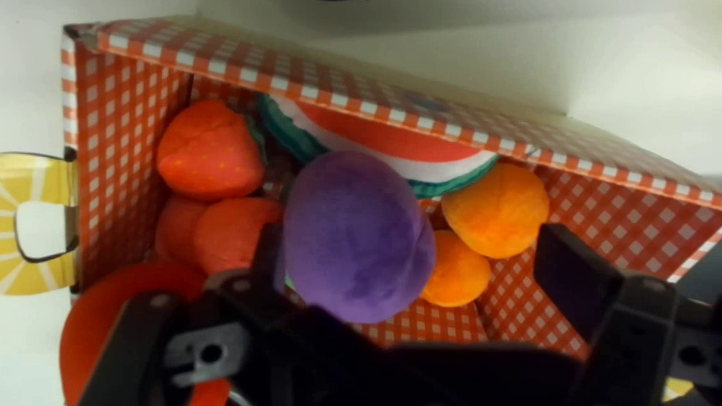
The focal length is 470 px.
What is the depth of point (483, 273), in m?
0.288
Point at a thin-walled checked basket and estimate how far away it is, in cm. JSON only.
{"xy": [116, 139], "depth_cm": 20.7}
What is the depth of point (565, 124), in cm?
24.9
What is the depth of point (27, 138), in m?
0.292
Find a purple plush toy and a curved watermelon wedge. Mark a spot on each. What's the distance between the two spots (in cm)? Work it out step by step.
Purple plush toy: at (356, 238), depth ~ 19.3 cm
Curved watermelon wedge: at (379, 139), depth ~ 22.7 cm
Offset across the image ~ 4.6 cm
Depth offset = 22.7 - 19.3 = 3.4 cm
Straight-line distance = sqrt(offset across the image**2 + depth offset**2) = sqrt(4.6**2 + 3.4**2) = 5.7 cm
